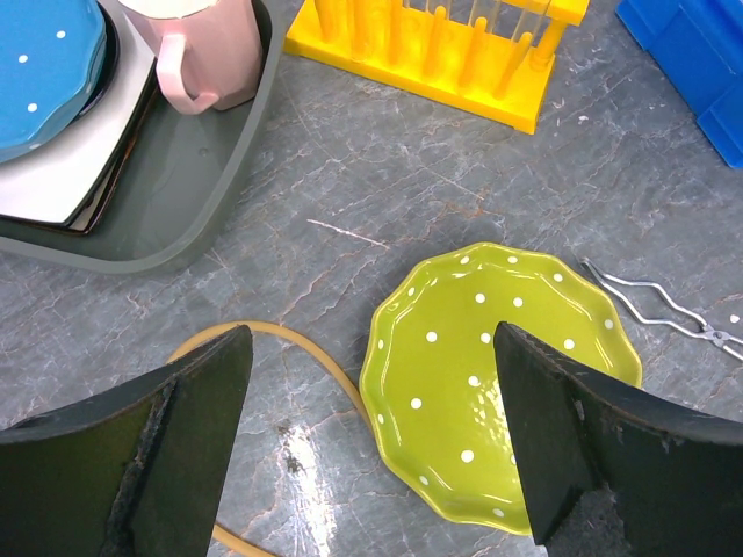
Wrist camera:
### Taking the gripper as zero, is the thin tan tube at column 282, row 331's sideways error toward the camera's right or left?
left

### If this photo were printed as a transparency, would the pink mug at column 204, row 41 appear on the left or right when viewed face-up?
left

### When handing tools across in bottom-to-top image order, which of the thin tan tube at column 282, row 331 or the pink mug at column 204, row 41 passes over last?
the pink mug

